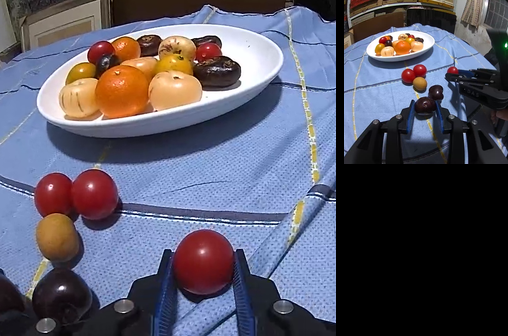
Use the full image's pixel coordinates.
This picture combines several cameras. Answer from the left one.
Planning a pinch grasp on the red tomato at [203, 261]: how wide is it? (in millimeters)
Maybe 26 millimeters.

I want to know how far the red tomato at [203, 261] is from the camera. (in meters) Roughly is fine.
Approximately 0.11 meters.

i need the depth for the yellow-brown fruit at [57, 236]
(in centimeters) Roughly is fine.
Close to 12 centimeters.

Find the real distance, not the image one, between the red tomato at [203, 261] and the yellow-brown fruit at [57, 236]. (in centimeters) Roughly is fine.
It comes to 8 centimeters.

